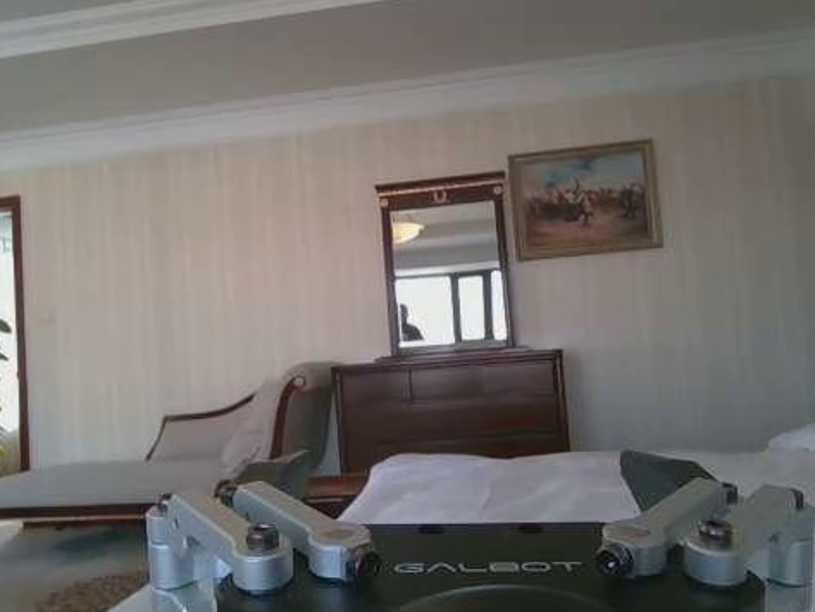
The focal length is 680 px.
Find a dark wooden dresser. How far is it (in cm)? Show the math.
Location: (493, 404)
Edge pixels: (338, 418), (564, 396)
Apparent size = sqrt((564 - 338)^2 + (418 - 396)^2) = 227 px
True size ≈ 112.9 cm
Distance = focal length * true size / apparent size = 680 * 112.9 / 227 = 338.2 cm
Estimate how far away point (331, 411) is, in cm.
376.4
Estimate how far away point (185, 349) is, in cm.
404.3
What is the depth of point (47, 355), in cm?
415.5
